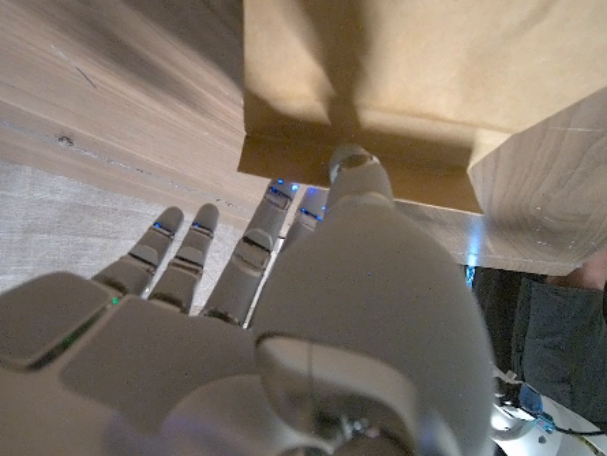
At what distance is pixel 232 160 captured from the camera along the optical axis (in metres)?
0.282

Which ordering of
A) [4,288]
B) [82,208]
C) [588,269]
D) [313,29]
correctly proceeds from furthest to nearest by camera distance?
[588,269], [82,208], [4,288], [313,29]

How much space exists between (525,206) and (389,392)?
308mm

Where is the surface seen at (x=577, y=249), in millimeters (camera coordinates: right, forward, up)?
(337, 436, -27)

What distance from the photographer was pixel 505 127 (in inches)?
5.71

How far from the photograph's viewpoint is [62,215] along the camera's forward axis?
51.3cm

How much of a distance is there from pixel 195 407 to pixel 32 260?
0.628 m

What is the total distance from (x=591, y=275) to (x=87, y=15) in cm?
152.8

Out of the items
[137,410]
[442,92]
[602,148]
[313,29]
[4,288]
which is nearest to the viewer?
[137,410]

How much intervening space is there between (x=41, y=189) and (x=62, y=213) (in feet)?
0.166

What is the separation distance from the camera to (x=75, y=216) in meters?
0.531

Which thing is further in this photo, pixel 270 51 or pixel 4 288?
pixel 4 288

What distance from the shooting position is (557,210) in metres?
0.297

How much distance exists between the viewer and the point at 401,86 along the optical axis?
0.412 feet

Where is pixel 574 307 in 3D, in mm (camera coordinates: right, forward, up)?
(929, 1201, -263)

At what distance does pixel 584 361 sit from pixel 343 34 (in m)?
1.500

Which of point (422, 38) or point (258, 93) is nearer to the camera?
point (422, 38)

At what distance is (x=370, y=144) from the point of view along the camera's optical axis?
16.0 centimetres

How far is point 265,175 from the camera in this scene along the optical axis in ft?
0.451

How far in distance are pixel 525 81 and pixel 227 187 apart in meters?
0.329

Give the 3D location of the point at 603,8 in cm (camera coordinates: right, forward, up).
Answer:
(7.6, 9.4, 5.2)

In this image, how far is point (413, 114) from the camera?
140mm
